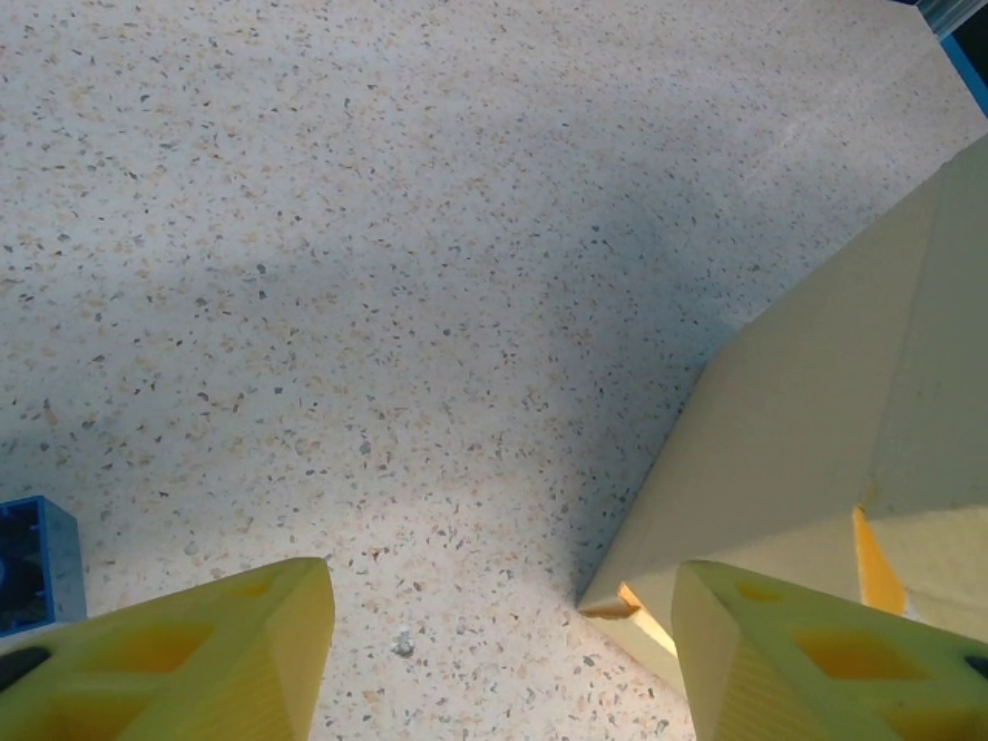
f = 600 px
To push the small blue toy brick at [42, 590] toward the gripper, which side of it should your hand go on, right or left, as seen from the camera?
Left.
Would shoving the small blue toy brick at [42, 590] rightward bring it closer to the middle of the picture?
Yes.
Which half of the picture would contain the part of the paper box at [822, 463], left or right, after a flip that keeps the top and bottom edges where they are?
Left.
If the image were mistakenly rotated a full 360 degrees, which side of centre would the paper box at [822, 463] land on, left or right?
Right.
